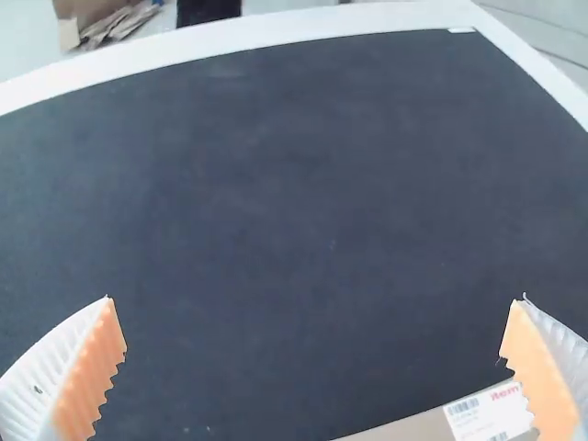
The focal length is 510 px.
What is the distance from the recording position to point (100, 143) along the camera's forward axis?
2.151ft

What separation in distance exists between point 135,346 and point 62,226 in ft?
0.668

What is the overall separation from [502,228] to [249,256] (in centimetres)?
30.1

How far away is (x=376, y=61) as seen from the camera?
0.819m

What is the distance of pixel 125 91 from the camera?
742mm

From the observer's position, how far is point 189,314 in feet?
1.592

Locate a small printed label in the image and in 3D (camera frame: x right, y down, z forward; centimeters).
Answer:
[478,412], at (11.9, 13.5, 33.4)

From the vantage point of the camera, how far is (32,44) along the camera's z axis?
2393 millimetres

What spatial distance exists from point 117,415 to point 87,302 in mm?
137

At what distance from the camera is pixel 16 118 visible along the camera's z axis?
2.291ft

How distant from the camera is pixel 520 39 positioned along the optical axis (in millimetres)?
948

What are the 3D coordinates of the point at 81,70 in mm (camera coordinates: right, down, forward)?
(-434, -294, 796)

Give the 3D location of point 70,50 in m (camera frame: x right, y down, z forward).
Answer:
(-1.401, -1.021, 2.381)

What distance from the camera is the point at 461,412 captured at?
334 millimetres

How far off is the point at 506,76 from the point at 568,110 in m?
0.132

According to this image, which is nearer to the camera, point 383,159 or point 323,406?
point 323,406

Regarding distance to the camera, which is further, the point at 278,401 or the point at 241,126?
the point at 241,126

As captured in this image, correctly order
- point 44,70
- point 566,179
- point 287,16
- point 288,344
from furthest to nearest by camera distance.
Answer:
point 287,16 → point 44,70 → point 566,179 → point 288,344
